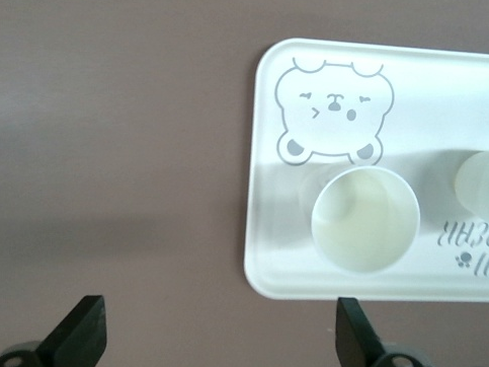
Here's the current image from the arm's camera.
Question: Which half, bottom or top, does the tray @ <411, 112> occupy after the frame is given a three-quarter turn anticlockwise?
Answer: bottom

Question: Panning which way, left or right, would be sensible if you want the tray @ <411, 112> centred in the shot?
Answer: right

